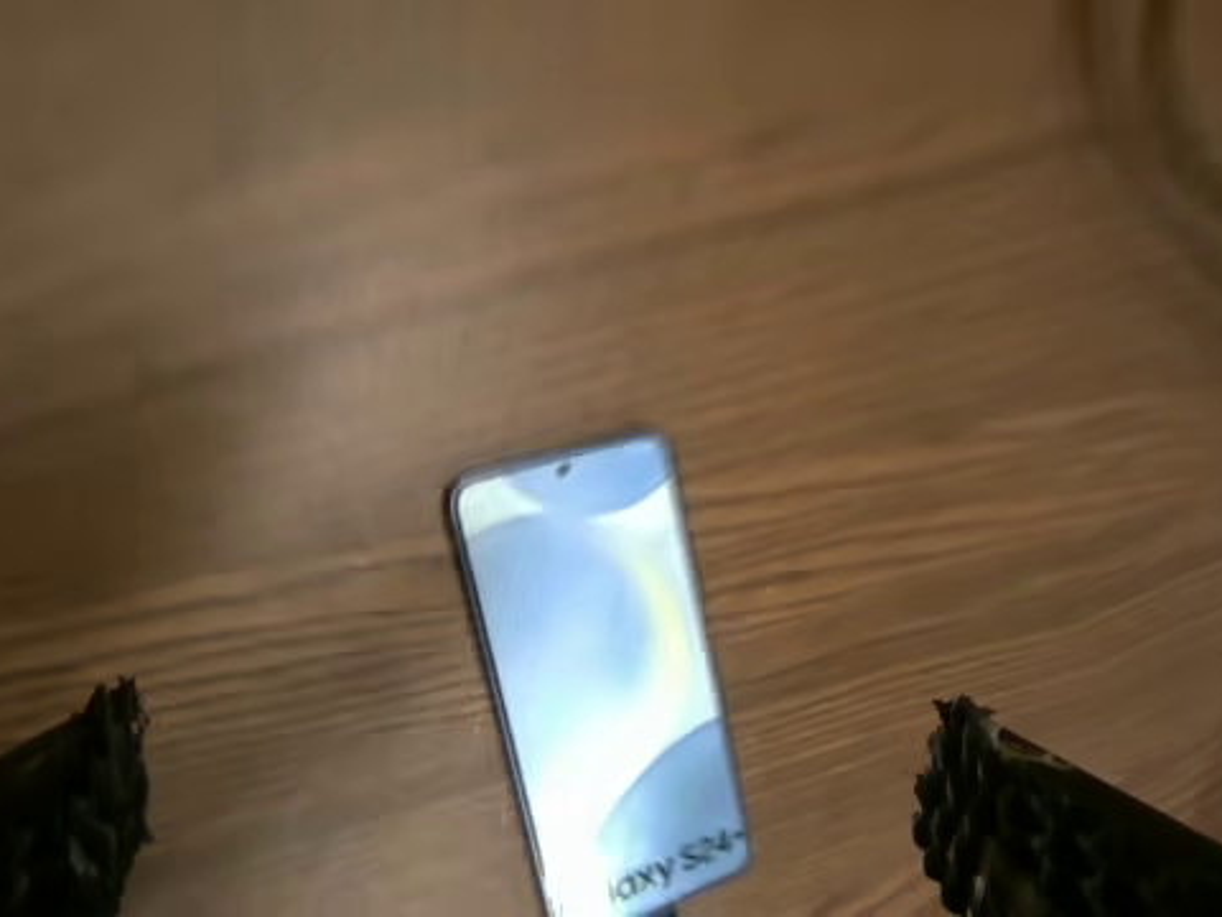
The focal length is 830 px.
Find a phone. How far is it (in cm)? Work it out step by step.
Pixel: (568, 518)
Edge pixels: (498, 704), (712, 658)
Size in pixels = √((712 − 498)² + (704 − 658)²) = 219 px
Actual size ≈ 7.5 cm
Depth = focal length × actual size ÷ size in pixels = 830 × 7.5 ÷ 219 = 28.4 cm
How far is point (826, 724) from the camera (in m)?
0.306
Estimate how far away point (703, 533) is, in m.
0.286
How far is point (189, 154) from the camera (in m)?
0.229
